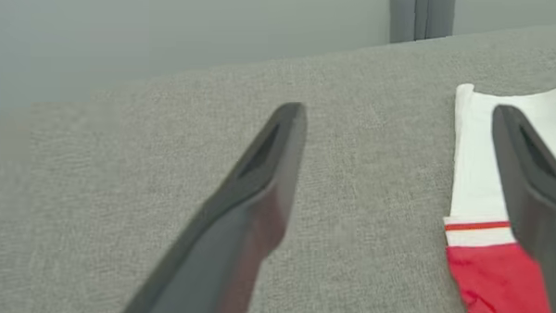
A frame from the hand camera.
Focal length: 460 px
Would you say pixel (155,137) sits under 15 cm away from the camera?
No
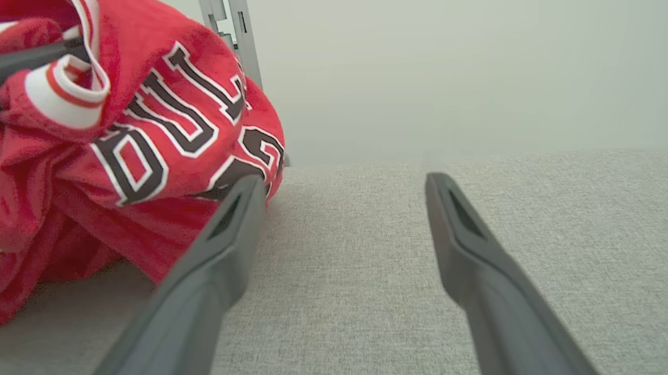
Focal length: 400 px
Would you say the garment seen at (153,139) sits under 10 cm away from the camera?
No
